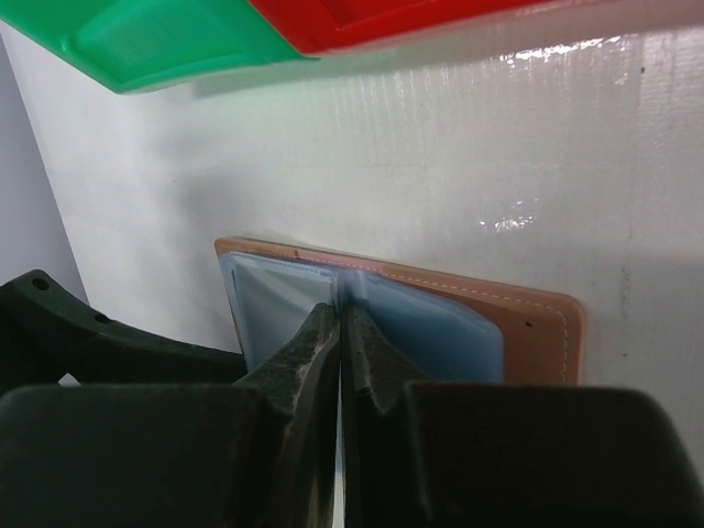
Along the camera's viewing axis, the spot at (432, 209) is 0.12 m out.
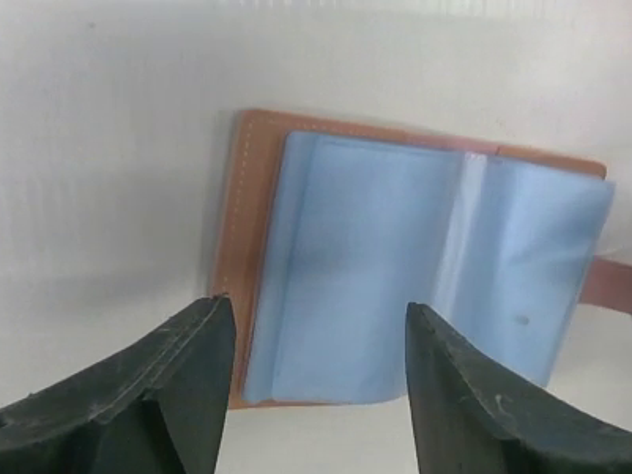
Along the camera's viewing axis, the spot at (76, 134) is 0.17 m out.
